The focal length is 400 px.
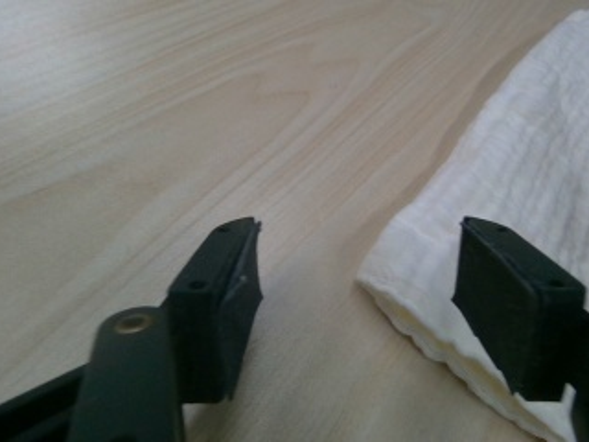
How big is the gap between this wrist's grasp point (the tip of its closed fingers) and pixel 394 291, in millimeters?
26

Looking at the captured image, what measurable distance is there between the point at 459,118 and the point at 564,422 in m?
0.142

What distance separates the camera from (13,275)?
119mm

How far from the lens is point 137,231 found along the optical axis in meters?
0.133

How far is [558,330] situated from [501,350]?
0.046ft

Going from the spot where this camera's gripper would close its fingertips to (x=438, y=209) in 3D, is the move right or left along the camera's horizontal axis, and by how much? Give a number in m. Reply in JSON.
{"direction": "right", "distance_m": 0.039}

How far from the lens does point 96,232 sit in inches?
5.12

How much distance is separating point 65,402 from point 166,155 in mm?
101

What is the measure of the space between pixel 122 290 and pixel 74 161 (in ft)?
0.169

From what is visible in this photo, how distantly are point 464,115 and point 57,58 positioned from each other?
0.600ft

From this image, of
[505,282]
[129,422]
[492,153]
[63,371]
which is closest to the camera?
[129,422]

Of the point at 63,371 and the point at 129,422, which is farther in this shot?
the point at 63,371

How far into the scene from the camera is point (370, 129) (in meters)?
0.177

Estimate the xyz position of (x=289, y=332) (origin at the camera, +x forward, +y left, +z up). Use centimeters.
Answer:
(12.5, 0.1, -3.5)

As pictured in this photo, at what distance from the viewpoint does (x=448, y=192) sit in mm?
158

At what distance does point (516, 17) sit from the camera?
26.5 cm

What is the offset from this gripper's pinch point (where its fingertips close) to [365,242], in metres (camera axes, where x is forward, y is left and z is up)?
(0.033, -0.009, 0.000)

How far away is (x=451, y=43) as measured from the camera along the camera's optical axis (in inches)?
9.02

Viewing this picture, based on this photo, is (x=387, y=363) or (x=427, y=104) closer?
(x=387, y=363)

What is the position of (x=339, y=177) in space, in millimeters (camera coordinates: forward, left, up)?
(160, -18, 17)

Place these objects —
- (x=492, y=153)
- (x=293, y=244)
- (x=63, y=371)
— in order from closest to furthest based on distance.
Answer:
1. (x=63, y=371)
2. (x=293, y=244)
3. (x=492, y=153)

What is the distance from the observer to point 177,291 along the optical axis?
69mm

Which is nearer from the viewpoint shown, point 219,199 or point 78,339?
point 78,339

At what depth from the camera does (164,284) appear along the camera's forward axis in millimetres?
126

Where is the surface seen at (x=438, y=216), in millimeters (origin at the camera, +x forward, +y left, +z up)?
(149, -55, 2)

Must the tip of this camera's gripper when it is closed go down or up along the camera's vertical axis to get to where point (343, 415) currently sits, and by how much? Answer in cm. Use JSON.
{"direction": "down", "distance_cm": 4.9}

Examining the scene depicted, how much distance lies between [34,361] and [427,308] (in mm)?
113
